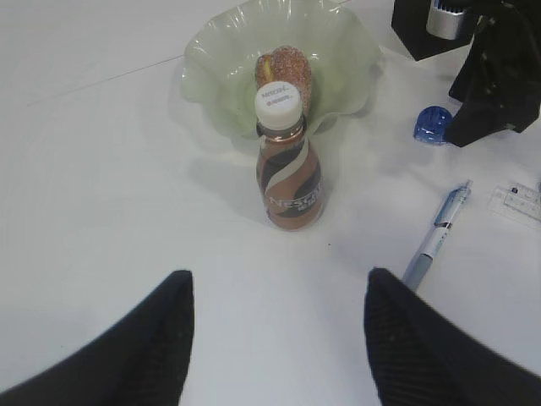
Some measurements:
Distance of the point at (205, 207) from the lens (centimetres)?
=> ~43.2 centimetres
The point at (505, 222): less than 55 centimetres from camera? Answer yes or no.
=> Yes
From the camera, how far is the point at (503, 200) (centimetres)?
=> ~39.7 centimetres
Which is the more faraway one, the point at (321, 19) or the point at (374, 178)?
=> The point at (321, 19)
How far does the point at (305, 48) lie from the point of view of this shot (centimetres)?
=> ~51.7 centimetres
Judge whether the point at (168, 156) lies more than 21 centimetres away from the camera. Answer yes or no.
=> Yes
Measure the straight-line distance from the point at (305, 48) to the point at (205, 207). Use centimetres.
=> ~23.8 centimetres
